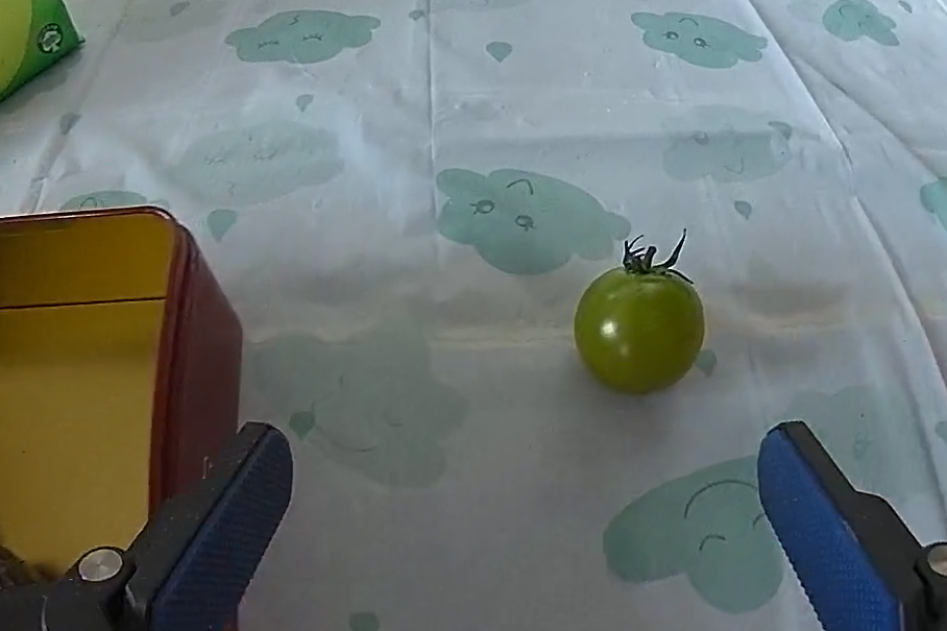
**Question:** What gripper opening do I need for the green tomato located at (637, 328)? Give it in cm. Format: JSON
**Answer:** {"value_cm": 3.5}

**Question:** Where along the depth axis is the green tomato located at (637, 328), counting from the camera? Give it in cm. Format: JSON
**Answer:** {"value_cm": 16.5}

